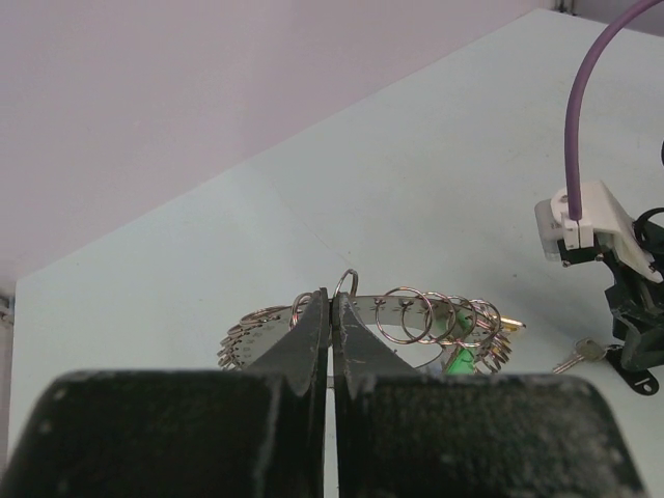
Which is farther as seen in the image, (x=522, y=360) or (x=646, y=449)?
(x=522, y=360)

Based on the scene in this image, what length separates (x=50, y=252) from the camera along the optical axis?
0.637 metres

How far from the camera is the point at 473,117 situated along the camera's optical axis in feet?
2.098

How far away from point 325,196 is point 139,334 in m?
0.309

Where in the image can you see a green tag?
(457, 359)

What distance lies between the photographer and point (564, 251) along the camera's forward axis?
27.6 cm

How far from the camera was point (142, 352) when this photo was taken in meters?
0.479

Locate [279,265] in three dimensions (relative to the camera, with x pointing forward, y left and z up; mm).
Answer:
(528, 72, -17)

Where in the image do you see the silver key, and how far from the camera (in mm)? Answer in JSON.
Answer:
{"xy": [576, 355], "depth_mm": 366}

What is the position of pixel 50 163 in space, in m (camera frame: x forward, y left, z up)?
(0.568, 0.404, 0.126)

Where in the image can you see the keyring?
[415, 314]

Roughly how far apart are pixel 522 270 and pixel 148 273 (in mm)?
484

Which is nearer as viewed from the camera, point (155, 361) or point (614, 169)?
point (155, 361)

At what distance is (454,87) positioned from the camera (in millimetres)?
706

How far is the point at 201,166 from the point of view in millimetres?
685

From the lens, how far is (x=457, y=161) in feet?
1.919

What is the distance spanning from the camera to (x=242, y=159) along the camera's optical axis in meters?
0.712

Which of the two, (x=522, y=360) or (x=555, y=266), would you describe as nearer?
(x=522, y=360)

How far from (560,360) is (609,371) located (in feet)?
0.126

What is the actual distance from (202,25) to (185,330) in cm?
41.7
